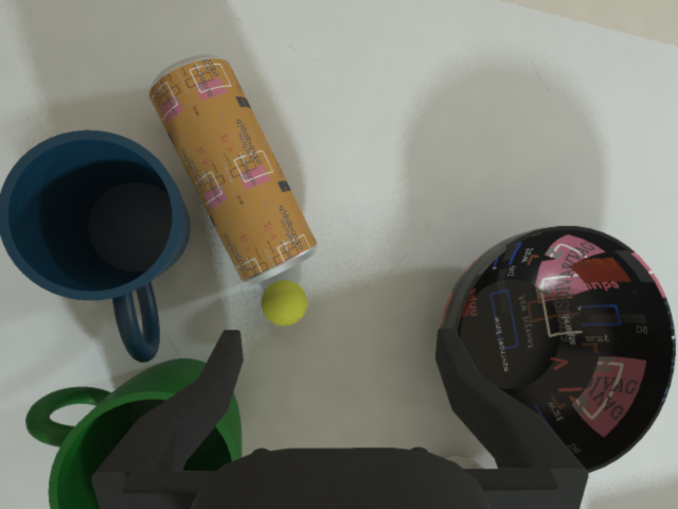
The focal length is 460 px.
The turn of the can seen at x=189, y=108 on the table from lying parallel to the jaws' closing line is 64°.
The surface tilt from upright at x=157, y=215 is 90°.
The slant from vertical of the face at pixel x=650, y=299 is 3°.
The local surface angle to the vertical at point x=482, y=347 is 90°.
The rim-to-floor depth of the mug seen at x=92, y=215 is 0.084 m.
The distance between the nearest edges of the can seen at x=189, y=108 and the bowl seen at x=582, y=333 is 0.090 m.
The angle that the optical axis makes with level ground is 80°.
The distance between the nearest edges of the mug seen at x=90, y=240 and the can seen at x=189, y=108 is 0.010 m.
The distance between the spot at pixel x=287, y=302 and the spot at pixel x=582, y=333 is 0.225 m.
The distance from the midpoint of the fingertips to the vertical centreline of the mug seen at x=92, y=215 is 0.120 m.
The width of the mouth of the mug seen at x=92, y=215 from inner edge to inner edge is 0.072 m.
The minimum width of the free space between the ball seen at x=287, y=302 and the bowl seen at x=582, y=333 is 0.088 m.
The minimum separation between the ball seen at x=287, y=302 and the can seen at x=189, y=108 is 0.006 m.
